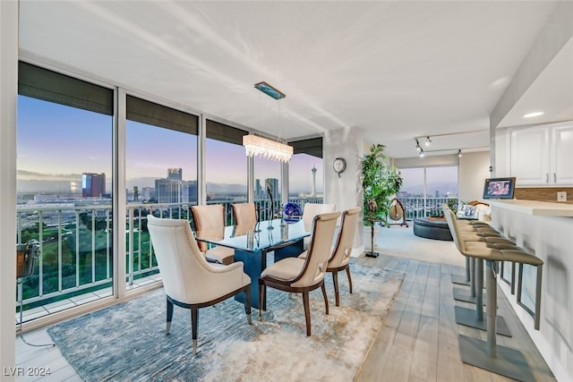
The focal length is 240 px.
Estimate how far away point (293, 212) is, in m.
3.568
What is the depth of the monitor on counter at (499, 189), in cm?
275.0
